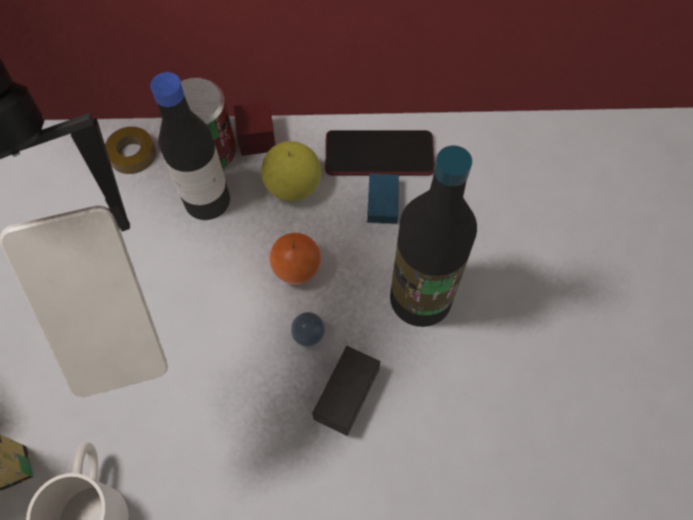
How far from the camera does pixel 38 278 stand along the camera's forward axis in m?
0.495

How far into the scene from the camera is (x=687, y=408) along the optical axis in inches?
31.51

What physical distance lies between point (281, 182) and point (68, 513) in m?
0.438

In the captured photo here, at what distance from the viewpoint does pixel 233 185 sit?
0.928m

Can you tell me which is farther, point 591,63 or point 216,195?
point 591,63

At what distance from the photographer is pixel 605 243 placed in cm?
89.0

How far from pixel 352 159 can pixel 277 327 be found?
0.248 meters

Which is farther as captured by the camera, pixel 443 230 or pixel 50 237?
pixel 443 230

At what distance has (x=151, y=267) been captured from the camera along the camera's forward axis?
0.878 meters

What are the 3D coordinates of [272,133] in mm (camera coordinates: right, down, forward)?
(-96, -164, 911)

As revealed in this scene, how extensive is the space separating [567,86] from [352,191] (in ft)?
2.439

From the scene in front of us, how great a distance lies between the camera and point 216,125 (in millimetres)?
854

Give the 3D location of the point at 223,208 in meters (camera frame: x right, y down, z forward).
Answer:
(-0.157, -0.066, 0.903)

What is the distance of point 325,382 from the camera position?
81.5cm

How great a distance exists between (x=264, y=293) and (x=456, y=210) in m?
0.313

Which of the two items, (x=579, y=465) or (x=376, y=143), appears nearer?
(x=579, y=465)

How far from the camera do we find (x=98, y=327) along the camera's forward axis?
529 mm
